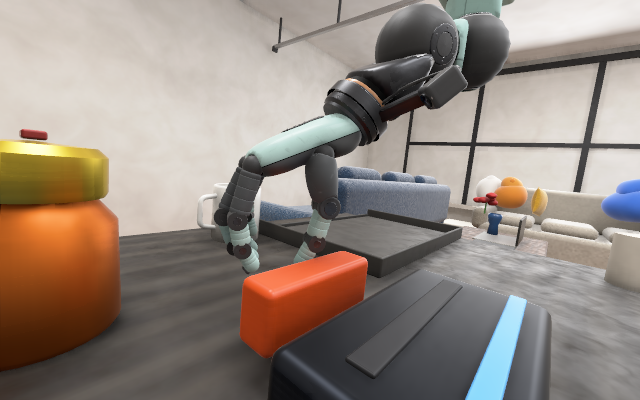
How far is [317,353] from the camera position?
4.76 inches

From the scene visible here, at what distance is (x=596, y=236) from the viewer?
2821 millimetres

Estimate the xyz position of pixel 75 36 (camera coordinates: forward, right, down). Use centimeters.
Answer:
(221.3, -199.9, -133.7)

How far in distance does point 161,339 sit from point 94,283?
0.068 metres

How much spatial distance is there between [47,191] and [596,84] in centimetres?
526.6

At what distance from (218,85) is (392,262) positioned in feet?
10.997

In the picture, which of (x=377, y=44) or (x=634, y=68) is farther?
(x=634, y=68)

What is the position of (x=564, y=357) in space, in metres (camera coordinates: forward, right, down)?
(0.252, 0.228, 0.147)

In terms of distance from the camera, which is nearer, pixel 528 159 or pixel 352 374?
pixel 352 374

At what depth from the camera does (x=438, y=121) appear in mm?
4847

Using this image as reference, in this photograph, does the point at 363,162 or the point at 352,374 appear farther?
the point at 363,162

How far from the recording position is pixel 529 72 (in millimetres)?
3993

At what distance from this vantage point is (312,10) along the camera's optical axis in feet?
10.689

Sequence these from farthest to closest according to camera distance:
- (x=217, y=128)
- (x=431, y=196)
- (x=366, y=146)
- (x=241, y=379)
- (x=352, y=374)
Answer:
(x=366, y=146), (x=217, y=128), (x=431, y=196), (x=241, y=379), (x=352, y=374)

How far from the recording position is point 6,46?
1.955m

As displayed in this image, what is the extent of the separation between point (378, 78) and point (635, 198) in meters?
3.966

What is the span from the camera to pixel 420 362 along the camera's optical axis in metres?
0.122

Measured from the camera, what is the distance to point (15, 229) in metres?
0.174

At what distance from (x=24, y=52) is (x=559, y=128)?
5.840 m

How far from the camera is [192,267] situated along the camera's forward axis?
14.73 inches

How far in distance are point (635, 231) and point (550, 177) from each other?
45.23 inches

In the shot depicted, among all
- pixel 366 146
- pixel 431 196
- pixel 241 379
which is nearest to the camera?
pixel 241 379

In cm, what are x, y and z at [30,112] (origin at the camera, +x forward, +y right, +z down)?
(208.9, -223.5, -67.6)
